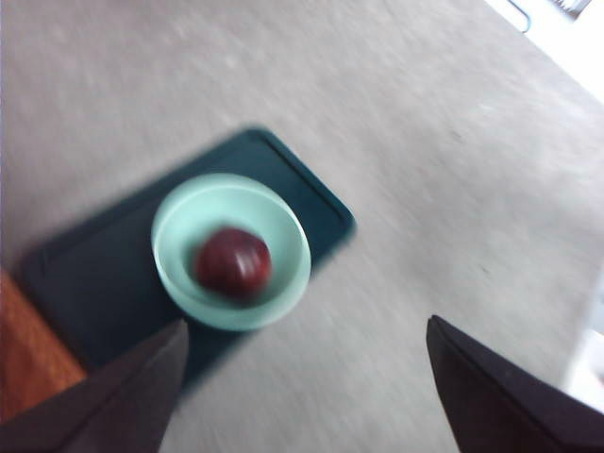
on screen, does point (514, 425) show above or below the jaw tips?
below
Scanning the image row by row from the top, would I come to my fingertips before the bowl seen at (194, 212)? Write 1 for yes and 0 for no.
0
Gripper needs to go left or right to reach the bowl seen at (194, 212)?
left
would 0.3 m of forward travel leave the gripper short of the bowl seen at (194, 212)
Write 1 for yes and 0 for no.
0
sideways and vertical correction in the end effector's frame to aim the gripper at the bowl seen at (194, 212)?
0.098 m left; 0.045 m down
